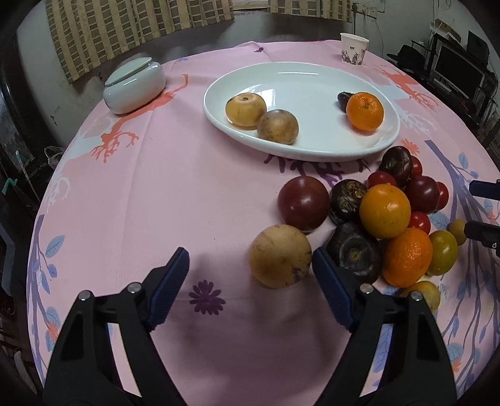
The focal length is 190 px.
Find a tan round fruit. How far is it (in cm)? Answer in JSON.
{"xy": [280, 256], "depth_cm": 10.7}
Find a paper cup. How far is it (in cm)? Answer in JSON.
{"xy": [354, 48], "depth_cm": 29.4}
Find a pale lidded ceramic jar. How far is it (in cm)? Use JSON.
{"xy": [134, 84], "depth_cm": 25.9}
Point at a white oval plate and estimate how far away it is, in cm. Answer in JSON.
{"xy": [312, 80], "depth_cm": 27.5}
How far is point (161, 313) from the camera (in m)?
0.067
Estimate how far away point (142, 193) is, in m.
0.177
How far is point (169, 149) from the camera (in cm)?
21.0
